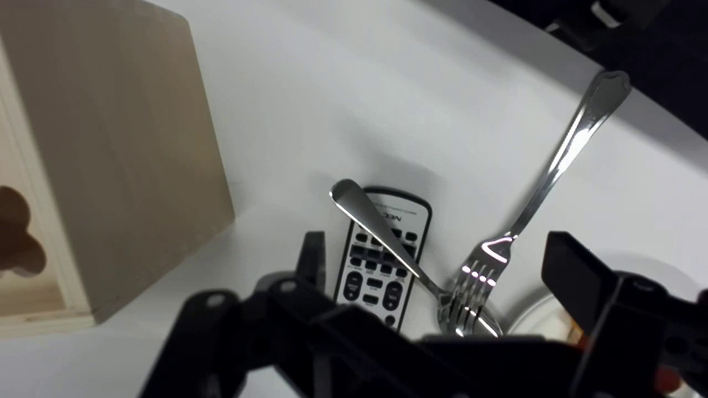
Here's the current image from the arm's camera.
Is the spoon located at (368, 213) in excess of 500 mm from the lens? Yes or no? no
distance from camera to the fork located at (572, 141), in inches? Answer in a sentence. From the lens, the fork located at (572, 141) is about 10.2 in away.
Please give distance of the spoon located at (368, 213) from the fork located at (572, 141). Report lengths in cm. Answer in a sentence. From the spoon located at (368, 213) to the fork located at (572, 141) it is 13.9 cm.
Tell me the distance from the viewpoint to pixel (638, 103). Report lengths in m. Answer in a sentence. The z-distance from the camera to pixel (638, 103) is 0.252 m.
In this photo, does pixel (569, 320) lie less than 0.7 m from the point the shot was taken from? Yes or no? yes
